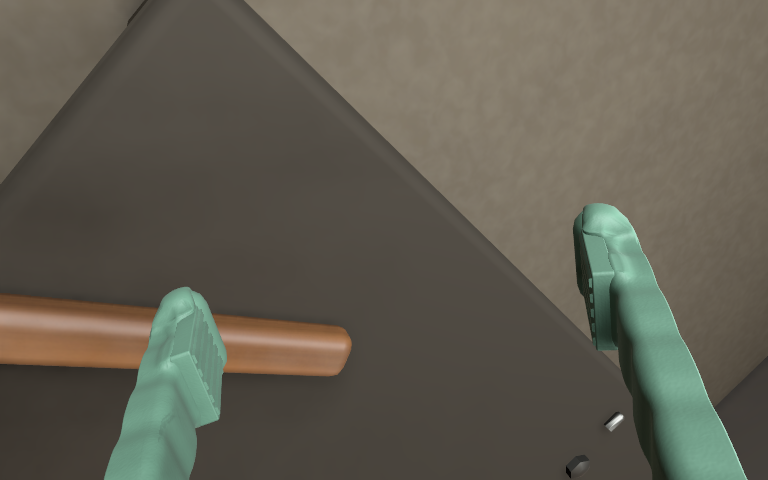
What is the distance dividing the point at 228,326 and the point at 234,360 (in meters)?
0.022

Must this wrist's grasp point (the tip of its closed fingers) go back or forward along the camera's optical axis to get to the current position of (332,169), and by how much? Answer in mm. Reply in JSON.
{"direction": "forward", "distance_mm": 128}

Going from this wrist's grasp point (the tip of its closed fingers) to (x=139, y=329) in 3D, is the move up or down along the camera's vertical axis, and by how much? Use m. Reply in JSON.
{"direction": "down", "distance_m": 0.033}

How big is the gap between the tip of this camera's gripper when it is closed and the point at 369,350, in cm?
22.2

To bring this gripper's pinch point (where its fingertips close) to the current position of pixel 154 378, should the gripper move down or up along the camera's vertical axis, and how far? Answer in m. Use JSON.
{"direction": "down", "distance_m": 0.021}

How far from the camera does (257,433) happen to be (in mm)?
380

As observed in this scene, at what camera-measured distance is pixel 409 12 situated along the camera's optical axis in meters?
1.040

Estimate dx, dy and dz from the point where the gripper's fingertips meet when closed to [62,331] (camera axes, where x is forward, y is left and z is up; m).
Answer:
(0.082, 0.167, -0.031)

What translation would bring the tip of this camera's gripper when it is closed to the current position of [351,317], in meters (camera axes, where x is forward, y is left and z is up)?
(0.188, 0.026, -0.040)

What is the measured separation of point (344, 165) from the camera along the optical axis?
0.306 metres

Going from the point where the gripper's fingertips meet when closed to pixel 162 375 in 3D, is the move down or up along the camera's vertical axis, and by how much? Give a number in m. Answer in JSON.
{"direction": "down", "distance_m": 0.020}

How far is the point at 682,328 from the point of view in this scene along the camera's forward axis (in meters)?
2.099

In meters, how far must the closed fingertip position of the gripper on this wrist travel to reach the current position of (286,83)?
0.148

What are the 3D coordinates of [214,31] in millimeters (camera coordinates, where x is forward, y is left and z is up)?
(245, 83, 102)

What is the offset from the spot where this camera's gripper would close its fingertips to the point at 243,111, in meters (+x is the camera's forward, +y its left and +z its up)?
(0.092, 0.077, 0.085)

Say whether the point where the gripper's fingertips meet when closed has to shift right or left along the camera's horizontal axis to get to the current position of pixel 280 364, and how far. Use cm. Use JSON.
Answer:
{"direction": "left", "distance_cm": 6.9}

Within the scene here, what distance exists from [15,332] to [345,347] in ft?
0.603

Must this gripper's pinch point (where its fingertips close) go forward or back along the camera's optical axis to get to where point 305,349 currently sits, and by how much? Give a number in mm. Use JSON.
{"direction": "forward", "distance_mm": 151}

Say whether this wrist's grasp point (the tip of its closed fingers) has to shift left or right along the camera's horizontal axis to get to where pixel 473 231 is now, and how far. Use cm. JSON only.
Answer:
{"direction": "right", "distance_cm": 6.5}
